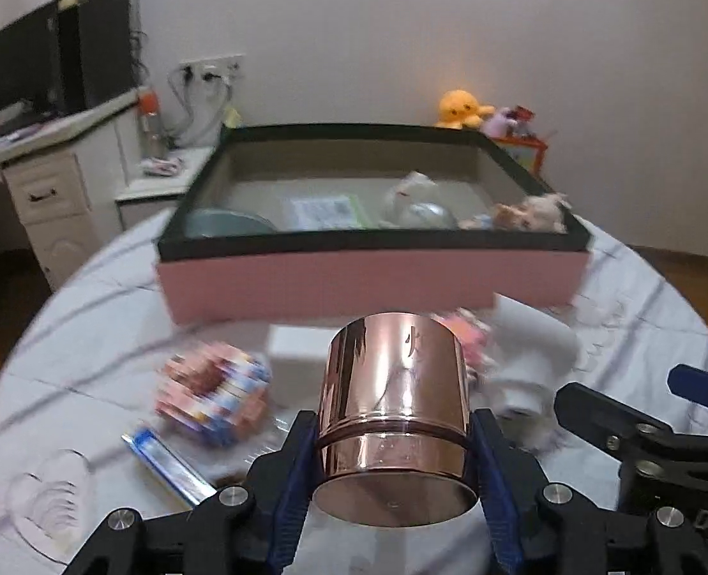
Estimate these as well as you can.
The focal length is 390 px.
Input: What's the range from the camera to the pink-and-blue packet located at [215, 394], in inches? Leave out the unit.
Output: 6.6
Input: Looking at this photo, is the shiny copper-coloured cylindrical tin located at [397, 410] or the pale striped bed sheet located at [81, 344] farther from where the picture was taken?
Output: pale striped bed sheet
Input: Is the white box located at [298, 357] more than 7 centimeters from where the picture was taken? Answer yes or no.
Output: yes
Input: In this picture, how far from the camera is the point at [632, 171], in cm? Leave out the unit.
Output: 141.3
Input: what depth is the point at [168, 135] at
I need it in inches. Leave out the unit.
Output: 49.8
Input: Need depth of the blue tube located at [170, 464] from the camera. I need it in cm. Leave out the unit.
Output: 13.9
